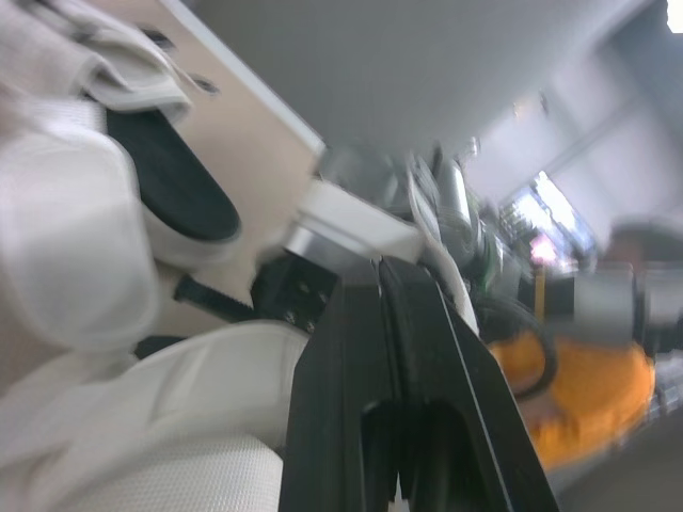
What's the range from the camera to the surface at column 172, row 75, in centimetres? 31.1 centimetres
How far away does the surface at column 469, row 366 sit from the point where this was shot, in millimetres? 61 millimetres
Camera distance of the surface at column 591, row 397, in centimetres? 92.5 centimetres
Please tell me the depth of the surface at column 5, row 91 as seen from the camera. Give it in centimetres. 23.3 centimetres
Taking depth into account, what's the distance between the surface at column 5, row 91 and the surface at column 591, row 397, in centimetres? 109.3 centimetres
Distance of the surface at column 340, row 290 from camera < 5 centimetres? No
